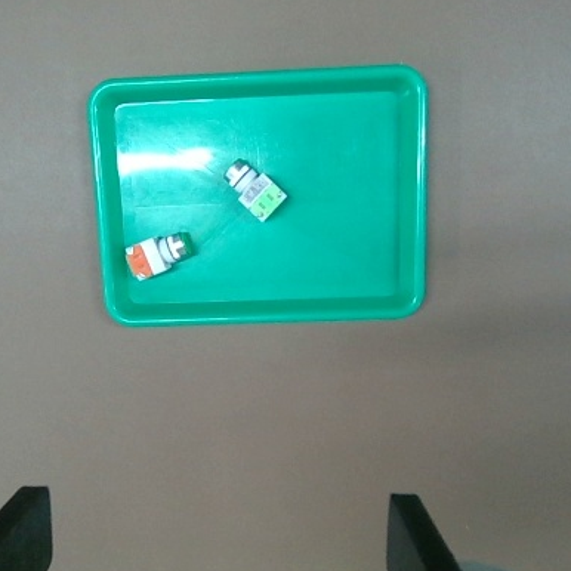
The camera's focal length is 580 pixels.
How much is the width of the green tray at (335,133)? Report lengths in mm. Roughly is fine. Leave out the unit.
337
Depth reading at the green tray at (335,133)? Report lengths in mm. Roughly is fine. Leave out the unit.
593
